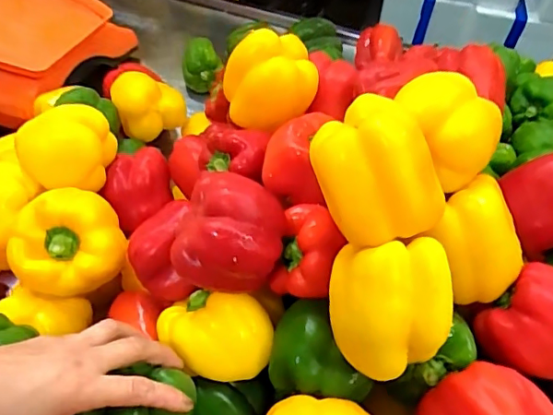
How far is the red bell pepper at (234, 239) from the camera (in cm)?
43.2
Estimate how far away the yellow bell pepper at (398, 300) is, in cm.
38.3
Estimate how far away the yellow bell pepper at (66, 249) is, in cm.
49.5
